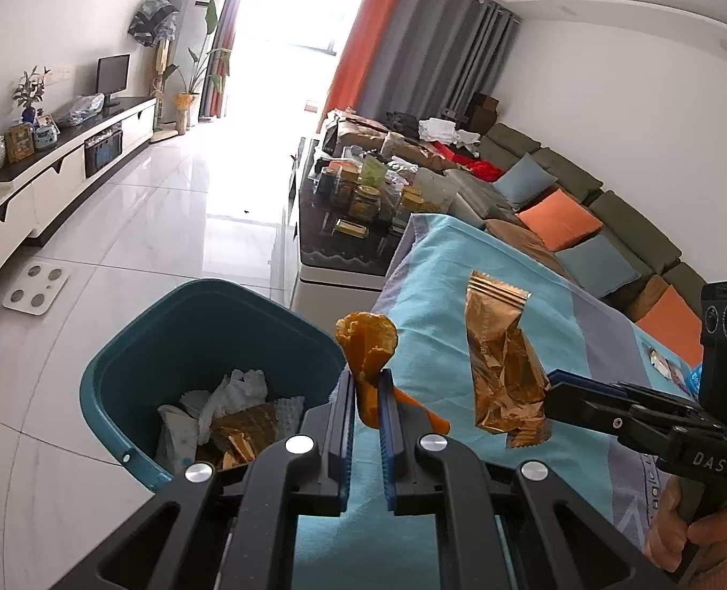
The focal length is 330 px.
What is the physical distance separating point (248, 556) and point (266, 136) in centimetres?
315.8

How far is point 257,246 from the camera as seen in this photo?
1455 millimetres

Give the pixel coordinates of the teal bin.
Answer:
(146, 374)

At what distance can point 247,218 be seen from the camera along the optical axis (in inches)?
63.09

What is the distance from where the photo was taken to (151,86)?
189.6 centimetres

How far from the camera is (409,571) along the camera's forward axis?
11.5cm

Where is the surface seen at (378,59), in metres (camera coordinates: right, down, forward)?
(0.148, -2.357, 2.664)

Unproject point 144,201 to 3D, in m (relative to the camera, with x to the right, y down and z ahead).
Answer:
(-1.180, -0.501, 1.429)

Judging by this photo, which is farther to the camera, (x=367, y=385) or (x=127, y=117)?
(x=127, y=117)

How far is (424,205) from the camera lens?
1.09m

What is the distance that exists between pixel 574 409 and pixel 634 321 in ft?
5.15

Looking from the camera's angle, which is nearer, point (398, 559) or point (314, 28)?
point (398, 559)

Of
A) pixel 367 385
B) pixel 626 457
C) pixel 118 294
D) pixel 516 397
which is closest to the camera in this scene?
pixel 367 385

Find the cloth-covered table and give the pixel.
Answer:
(445, 284)

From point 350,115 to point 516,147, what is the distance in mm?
1427

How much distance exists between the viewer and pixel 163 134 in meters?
2.09

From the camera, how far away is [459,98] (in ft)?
9.64

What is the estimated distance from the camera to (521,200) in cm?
189.8

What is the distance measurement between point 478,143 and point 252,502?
3077 mm
